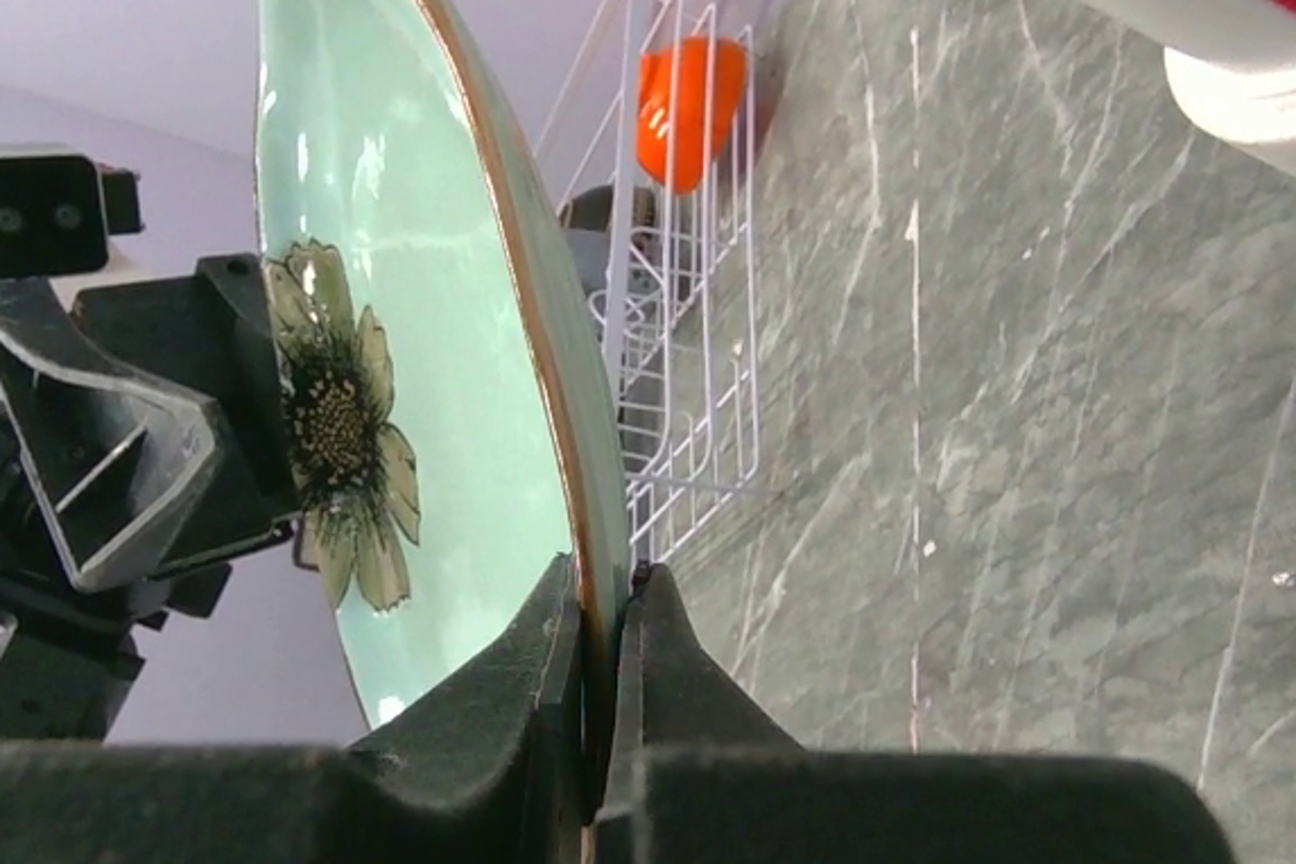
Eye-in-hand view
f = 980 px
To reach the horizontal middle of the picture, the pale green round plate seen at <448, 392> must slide right.
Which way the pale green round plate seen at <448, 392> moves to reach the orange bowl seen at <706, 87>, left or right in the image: right.
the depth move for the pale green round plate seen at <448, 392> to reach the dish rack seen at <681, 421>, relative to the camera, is farther
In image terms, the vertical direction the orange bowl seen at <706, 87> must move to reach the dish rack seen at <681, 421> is down.
